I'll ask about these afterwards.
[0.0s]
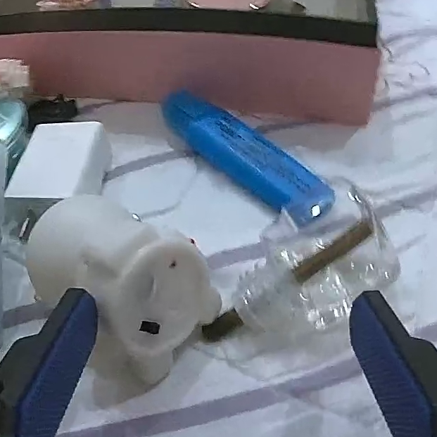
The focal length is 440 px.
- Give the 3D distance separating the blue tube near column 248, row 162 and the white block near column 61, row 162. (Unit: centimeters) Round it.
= 8
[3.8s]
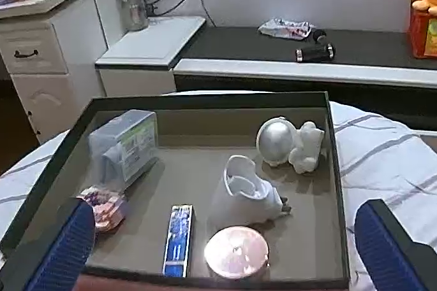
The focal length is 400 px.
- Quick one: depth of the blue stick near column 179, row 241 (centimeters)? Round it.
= 32
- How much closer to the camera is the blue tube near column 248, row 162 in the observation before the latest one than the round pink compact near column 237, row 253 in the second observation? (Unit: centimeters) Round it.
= 7
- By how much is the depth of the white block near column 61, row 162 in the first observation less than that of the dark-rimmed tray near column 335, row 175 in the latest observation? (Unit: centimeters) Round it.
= 13
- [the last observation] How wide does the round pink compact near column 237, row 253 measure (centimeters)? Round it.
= 5
